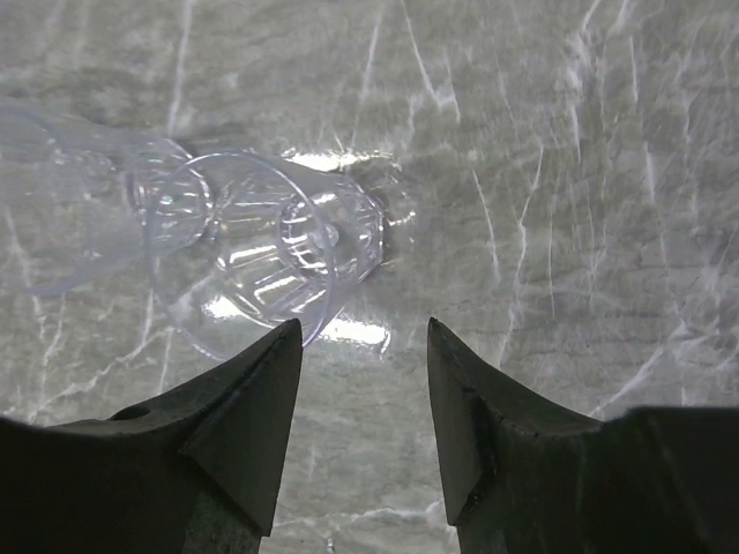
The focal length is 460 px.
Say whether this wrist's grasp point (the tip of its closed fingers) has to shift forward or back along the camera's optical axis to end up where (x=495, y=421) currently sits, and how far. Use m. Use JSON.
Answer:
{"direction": "back", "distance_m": 0.080}

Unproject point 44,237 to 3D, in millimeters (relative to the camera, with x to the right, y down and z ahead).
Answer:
(-241, -27, 325)

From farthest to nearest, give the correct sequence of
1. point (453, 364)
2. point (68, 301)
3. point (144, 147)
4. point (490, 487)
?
point (68, 301)
point (144, 147)
point (453, 364)
point (490, 487)

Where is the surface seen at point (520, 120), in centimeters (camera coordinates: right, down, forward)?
(6.6, -7.1, 21.0)

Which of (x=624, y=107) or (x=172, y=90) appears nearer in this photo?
(x=624, y=107)

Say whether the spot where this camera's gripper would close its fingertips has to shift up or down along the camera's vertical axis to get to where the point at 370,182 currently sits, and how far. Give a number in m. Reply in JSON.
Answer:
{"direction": "up", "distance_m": 0.067}

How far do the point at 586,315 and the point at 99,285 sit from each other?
1.029ft

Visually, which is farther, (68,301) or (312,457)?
(68,301)

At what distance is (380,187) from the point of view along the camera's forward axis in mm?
238

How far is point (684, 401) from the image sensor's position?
0.703 ft

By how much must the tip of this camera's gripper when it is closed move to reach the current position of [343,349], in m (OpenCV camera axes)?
(-0.015, 0.025, 0.117)

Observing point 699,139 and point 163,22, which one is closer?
point 699,139

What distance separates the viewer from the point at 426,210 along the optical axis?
0.233m

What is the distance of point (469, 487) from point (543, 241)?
0.164 m

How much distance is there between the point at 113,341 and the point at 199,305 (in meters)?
0.086

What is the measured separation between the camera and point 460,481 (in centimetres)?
8.7

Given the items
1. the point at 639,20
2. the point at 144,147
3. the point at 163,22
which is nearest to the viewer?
the point at 639,20

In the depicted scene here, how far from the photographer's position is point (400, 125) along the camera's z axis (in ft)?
0.746

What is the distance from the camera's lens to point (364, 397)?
27.0 centimetres

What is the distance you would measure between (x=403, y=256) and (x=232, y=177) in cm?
11.1

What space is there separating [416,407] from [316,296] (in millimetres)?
86

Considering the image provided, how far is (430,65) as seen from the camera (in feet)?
0.711

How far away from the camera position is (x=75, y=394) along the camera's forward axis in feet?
1.158

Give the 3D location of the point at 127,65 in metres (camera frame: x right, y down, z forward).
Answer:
(-0.151, -0.126, 0.271)

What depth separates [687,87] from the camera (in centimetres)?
18.7

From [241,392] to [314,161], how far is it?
18.0 cm

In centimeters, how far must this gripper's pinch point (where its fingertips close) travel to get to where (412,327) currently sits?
10.4
